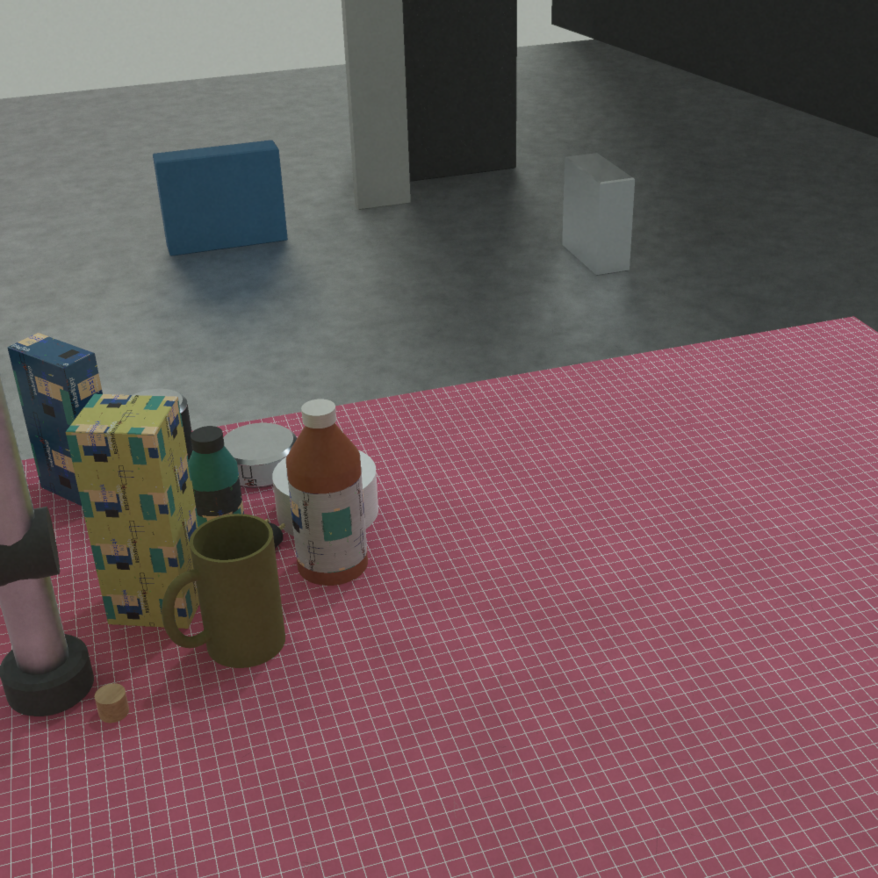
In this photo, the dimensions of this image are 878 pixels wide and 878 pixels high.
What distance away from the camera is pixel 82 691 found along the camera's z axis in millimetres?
962

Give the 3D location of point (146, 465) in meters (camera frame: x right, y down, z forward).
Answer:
(-0.239, 0.022, 0.957)

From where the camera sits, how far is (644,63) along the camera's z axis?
5.319m

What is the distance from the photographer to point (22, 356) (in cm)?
115.6

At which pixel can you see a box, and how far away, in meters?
(53, 403), 1.159 meters

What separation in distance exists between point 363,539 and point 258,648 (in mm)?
156

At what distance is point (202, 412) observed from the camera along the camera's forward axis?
264.9cm

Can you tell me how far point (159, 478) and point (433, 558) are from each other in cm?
28.8

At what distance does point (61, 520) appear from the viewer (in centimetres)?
119.7

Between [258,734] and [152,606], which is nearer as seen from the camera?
[258,734]

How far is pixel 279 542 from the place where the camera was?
1138 millimetres

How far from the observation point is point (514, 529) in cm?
116.1

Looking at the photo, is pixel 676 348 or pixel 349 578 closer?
pixel 349 578

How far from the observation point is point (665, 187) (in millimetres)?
3869

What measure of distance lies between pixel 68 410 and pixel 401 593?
1.238ft

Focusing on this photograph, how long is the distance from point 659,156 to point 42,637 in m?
3.592

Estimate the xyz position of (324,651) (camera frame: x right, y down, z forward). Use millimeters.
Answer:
(-99, 183, 1014)

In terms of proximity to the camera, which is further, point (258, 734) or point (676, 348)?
point (676, 348)
